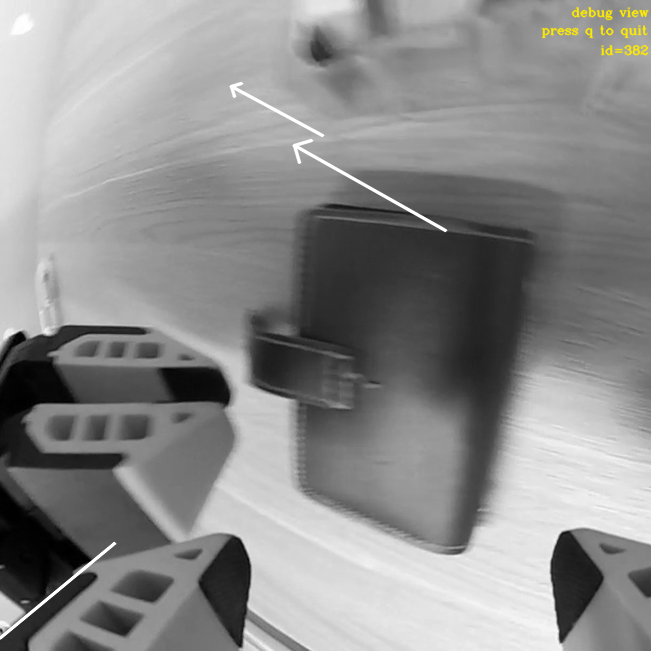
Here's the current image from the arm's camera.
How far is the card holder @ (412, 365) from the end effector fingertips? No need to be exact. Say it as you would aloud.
six centimetres

